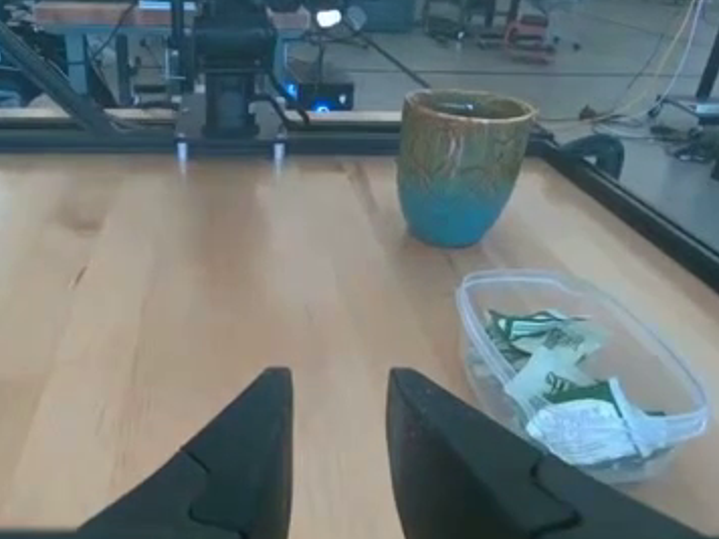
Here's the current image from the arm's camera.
What depth does the camera see the point at column 435, row 430 at? Tell me briefly.
Estimated at 81 millimeters.
Report the depth value at the point at column 683, row 281. Tell me briefly.
Somewhere near 549 millimeters.
Taking 900 millimeters as the threshold, is the point at column 118, row 354 beyond it from the camera?
no
